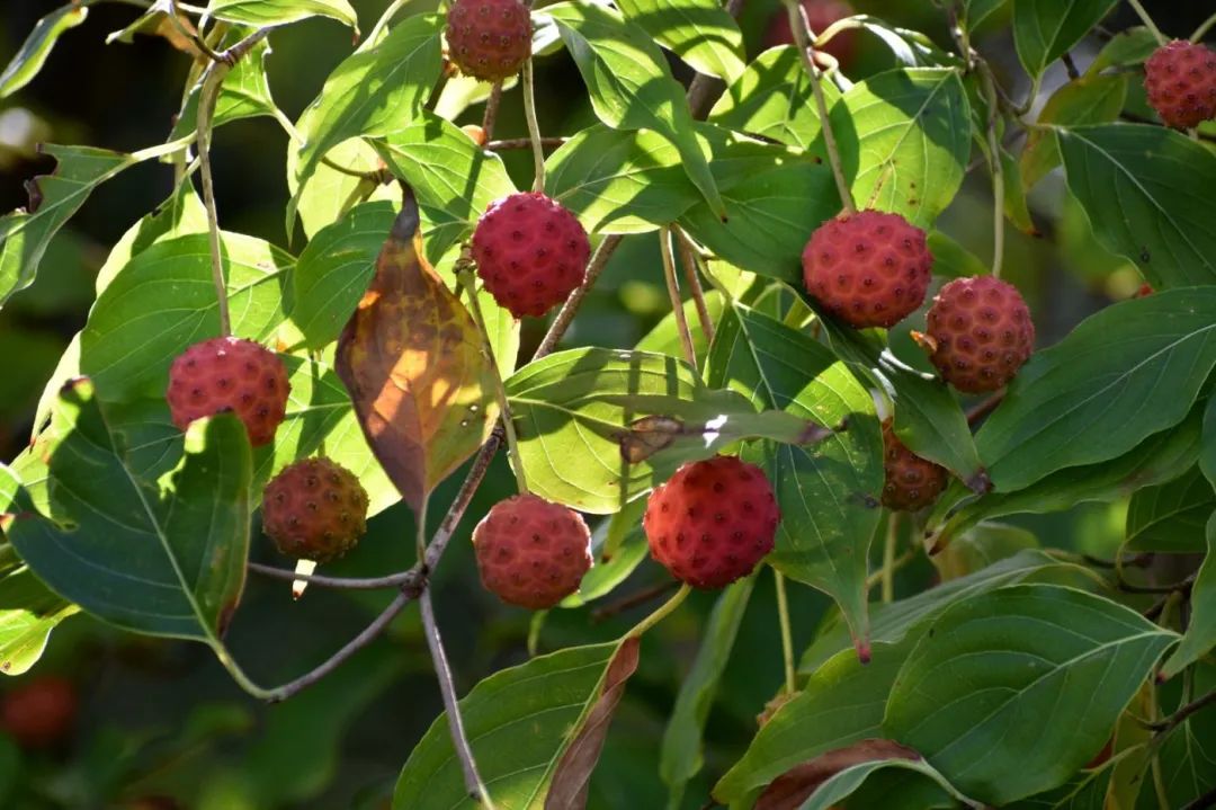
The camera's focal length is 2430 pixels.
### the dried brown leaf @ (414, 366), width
Maybe 24 millimetres.

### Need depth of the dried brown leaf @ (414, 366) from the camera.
The camera is 403 millimetres from the dried brown leaf @ (414, 366).

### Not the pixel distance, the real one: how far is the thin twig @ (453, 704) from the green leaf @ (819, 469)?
I'd say 88 millimetres.

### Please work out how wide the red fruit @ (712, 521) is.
About 21 millimetres.

